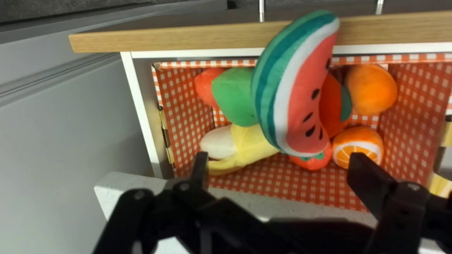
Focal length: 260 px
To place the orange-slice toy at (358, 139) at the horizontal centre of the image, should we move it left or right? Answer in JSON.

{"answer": "left"}

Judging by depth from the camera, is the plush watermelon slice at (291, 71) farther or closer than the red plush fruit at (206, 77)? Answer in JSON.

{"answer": "closer"}

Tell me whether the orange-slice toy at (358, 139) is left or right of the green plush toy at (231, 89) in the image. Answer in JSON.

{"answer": "right"}

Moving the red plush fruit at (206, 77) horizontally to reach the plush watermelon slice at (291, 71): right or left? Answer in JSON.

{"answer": "right"}

